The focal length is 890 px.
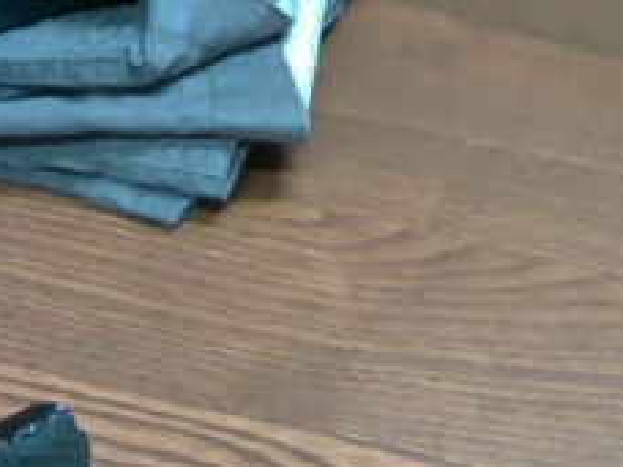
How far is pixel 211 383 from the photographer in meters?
0.327

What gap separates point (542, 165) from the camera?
45.6 cm

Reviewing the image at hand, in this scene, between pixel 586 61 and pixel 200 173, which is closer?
pixel 200 173

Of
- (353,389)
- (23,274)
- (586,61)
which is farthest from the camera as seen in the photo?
(586,61)

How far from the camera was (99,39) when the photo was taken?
1.283ft

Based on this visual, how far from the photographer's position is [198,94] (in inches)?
15.39

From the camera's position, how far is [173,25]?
0.387 metres

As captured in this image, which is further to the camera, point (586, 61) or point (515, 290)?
point (586, 61)

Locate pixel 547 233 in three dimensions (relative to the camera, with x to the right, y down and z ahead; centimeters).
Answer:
(11.0, 0.1, 40.8)

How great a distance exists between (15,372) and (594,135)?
0.316 metres

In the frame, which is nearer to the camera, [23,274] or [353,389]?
[353,389]

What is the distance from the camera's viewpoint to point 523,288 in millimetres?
376

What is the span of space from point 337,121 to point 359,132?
15 millimetres

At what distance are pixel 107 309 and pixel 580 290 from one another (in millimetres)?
189

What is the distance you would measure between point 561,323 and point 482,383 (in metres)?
0.051

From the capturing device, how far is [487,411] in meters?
0.321

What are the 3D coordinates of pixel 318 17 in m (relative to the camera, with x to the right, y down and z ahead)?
(0.004, -0.115, 0.476)

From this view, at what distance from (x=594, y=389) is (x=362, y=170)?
162 mm

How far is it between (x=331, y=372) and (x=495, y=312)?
2.96 inches

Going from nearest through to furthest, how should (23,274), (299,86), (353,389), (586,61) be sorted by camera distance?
(353,389), (23,274), (299,86), (586,61)

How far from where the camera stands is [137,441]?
30.6 centimetres

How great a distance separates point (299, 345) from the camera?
0.343 metres

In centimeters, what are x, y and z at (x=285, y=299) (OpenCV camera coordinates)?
(-0.8, 2.5, 36.1)
